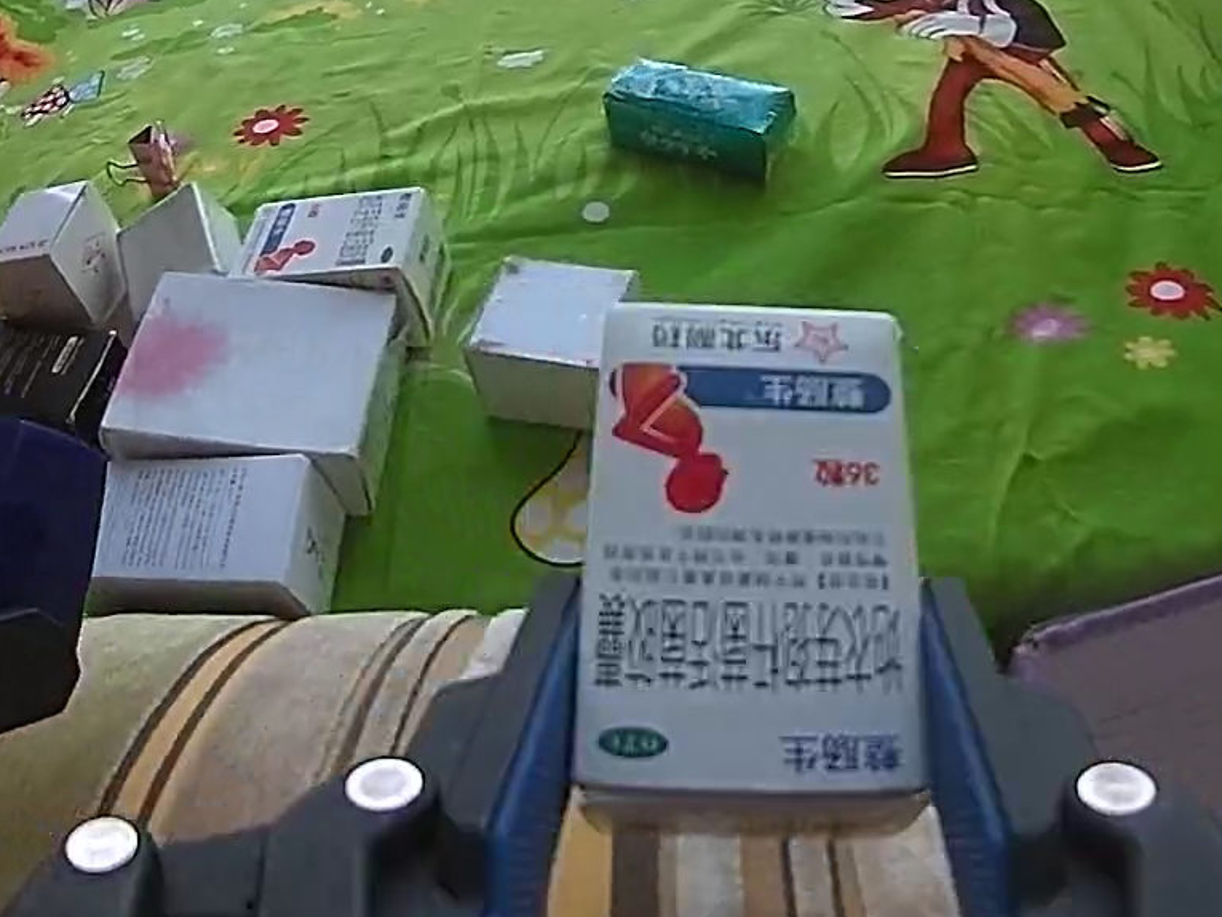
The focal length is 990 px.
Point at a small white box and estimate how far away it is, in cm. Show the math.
Position in the image: (540, 334)
Edges: (517, 421), (566, 263)
Span in pixels = √((566 - 517)² + (421 - 263)²) = 165 px
Real span ≈ 5.1 cm
Depth = focal length · real span / span in pixels = 990 · 5.1 / 165 = 30.6 cm
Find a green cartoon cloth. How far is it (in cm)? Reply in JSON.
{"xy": [1099, 139], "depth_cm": 38.9}
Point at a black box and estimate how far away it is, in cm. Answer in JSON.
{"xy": [7, 369], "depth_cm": 27.8}
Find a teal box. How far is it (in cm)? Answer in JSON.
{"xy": [663, 111], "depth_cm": 37.3}
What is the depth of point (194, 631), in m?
0.204
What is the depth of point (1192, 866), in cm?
6.5
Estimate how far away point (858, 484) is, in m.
0.121
